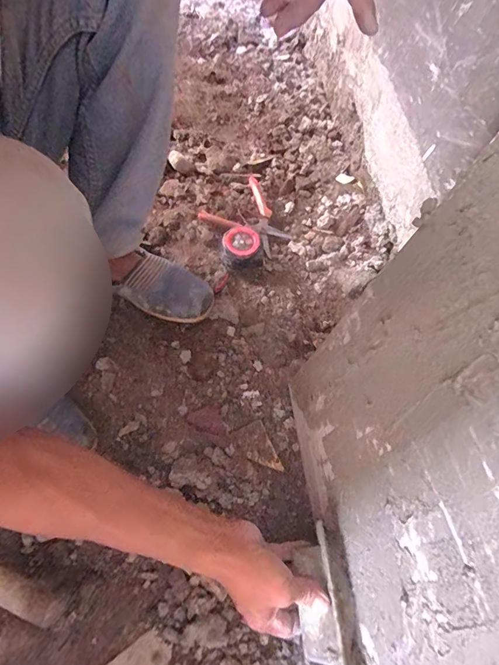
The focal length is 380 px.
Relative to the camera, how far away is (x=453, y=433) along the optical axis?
10.81 inches

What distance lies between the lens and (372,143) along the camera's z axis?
0.627m

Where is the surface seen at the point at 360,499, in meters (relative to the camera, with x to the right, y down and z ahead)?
(0.109, 0.164, 0.373)

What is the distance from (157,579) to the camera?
42.3 centimetres

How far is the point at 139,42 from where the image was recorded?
1.105 feet

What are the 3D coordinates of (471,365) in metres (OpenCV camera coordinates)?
(0.151, 0.022, 0.259)

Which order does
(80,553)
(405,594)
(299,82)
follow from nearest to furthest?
(405,594), (80,553), (299,82)

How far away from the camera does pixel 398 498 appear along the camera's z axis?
1.054ft

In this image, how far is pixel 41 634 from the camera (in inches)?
15.30

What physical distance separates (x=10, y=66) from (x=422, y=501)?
1.650 feet

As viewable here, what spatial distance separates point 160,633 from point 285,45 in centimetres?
127.6

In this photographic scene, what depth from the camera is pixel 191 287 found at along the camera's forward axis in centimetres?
58.1

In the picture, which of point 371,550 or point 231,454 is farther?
point 231,454

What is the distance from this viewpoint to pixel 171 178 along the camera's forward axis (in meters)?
0.772

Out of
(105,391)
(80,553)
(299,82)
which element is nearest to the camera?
(80,553)

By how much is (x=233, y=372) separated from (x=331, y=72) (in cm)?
75.6

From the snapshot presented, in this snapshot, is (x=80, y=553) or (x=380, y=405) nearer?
(x=380, y=405)

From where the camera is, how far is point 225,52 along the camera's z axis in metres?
1.011

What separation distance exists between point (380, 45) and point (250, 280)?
0.407 metres

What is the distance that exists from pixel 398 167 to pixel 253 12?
0.944 meters

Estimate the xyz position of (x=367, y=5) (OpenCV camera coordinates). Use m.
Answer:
(0.087, -0.240, 0.280)

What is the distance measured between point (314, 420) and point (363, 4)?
0.407m

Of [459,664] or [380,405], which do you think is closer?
[459,664]
